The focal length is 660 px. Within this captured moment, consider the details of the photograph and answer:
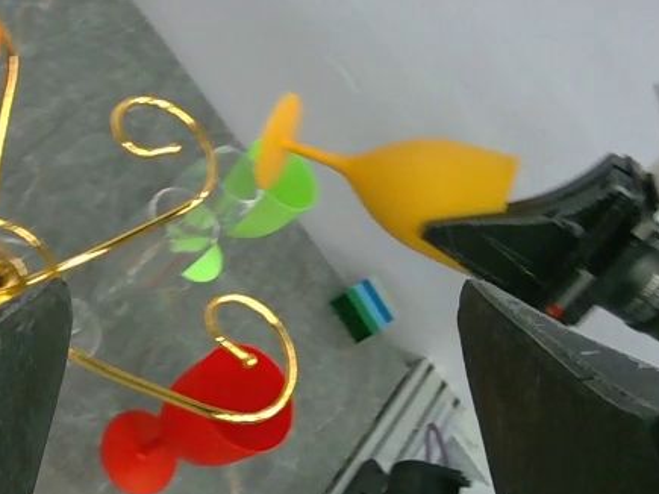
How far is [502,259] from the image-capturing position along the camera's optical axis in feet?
1.361

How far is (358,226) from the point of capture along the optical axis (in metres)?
0.905

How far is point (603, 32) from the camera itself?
26.79 inches

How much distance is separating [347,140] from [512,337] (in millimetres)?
757

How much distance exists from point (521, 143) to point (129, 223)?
449mm

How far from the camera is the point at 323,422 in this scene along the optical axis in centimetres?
74.8

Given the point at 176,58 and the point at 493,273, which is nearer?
the point at 493,273

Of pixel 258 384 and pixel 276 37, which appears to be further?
pixel 276 37

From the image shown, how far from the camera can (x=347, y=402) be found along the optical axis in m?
0.790

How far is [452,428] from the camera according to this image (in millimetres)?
905

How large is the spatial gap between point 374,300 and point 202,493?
353mm

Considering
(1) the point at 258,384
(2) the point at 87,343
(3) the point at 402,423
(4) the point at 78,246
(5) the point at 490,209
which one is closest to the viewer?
(5) the point at 490,209

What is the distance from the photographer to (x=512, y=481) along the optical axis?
12.2 cm

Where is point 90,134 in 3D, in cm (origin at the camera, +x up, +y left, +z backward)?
(12.6, 26.9, -70.8)

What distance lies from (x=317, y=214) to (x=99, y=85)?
0.340 meters

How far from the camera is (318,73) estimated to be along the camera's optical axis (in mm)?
840

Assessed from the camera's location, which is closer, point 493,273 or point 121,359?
point 493,273

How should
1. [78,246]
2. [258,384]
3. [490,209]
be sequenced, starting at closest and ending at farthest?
[490,209] → [258,384] → [78,246]

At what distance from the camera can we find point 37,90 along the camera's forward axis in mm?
685

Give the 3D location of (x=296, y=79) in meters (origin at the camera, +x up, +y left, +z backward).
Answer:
(0.222, 0.046, -0.859)

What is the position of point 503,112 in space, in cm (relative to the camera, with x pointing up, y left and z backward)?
(15.4, -19.7, -75.7)

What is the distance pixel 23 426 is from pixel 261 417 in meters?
0.369

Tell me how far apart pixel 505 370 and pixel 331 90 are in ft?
2.473
